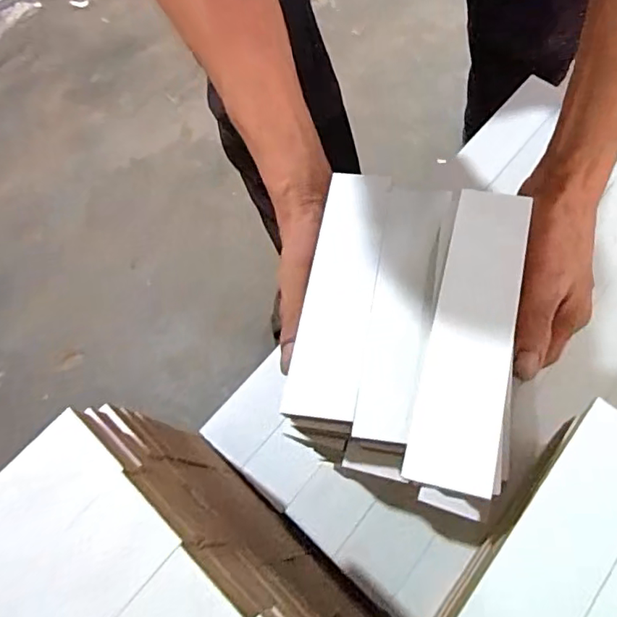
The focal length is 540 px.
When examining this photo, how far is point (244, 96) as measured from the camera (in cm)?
34.6

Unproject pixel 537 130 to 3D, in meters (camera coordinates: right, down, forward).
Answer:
(0.227, -0.177, 0.487)

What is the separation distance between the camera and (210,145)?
1020 mm

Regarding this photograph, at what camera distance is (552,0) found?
1.466 ft

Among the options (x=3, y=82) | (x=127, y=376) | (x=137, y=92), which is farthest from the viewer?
(x=3, y=82)

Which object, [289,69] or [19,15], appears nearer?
[289,69]

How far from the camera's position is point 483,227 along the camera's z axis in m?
0.271

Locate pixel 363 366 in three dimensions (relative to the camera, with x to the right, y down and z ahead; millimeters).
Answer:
(32, 28, 295)

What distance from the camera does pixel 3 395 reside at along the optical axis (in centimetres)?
93.5

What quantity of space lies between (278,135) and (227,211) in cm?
63.0

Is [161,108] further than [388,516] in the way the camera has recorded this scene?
Yes

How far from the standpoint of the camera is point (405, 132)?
966 millimetres

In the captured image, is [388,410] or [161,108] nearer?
[388,410]

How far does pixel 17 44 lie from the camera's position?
126.8 cm

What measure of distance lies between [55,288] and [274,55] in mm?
769

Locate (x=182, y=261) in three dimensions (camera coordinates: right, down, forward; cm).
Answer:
(-20.4, -9.0, 97.4)

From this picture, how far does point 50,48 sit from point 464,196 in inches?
49.19

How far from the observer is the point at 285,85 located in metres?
0.354

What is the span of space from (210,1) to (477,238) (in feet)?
0.739

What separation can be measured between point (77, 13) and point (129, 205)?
0.578 m

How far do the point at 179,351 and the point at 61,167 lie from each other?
473 millimetres

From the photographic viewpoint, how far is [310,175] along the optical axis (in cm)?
35.8

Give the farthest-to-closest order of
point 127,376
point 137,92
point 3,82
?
point 3,82, point 137,92, point 127,376
